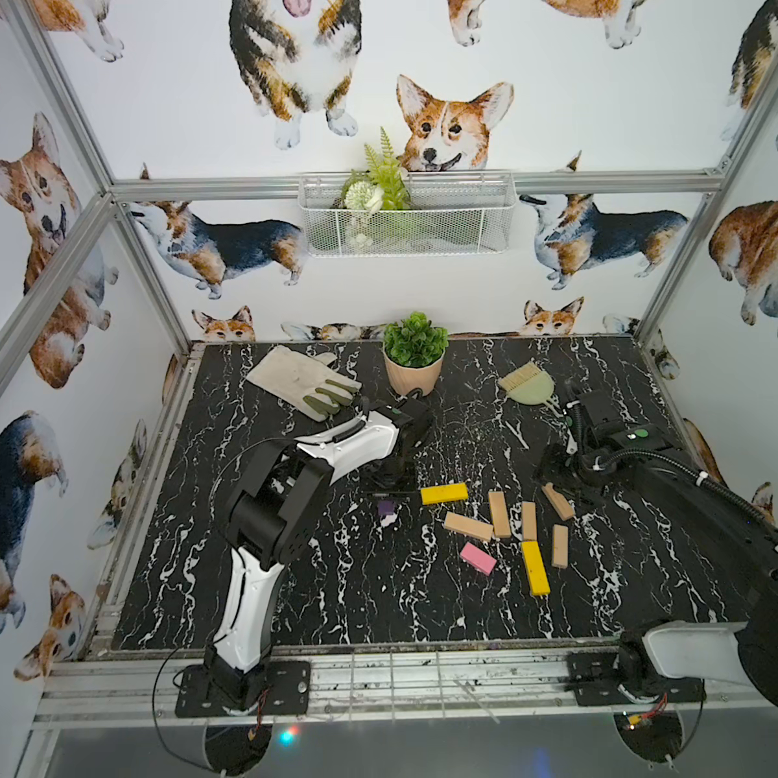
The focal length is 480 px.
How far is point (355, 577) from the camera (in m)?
0.864
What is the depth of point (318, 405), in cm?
110.6
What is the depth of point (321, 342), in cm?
125.6
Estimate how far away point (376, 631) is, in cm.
80.9
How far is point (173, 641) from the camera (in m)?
0.800
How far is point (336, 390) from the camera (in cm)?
112.6
